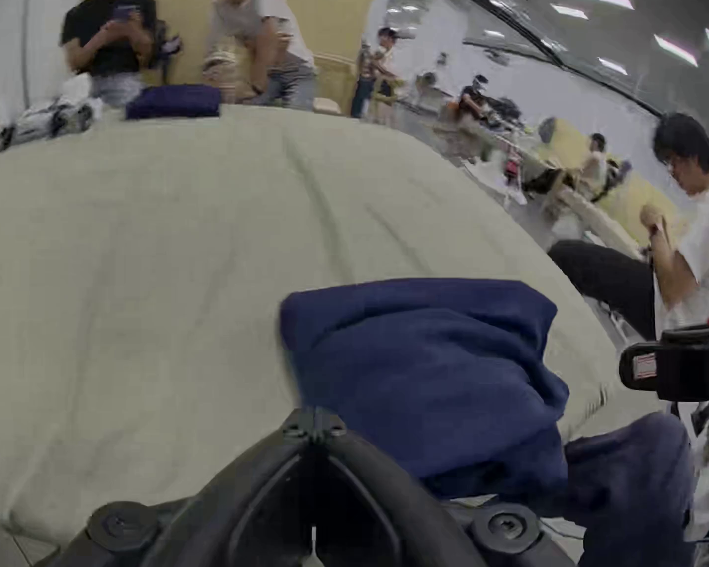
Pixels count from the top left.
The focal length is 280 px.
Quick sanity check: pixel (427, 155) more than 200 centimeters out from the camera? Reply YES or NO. NO.
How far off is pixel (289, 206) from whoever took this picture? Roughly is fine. Approximately 39 centimeters.
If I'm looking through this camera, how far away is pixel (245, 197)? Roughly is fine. Approximately 38 centimeters.
